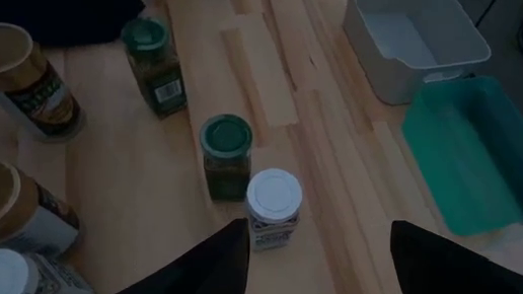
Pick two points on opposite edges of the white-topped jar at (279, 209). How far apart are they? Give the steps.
Actual size: about 4.1 cm
Edge pixels: (247, 209), (299, 209)
Size in the image = 299 - 247 = 52 px
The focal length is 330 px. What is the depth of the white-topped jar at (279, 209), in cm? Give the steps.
Distance from the camera = focal length * actual size / size in the image = 330 * 4.1 / 52 = 26.0 cm
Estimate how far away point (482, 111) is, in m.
0.448
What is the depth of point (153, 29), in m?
0.321
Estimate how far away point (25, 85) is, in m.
0.293
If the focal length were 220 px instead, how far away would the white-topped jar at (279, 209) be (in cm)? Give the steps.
Distance from the camera = focal length * actual size / size in the image = 220 * 4.1 / 52 = 17.3 cm
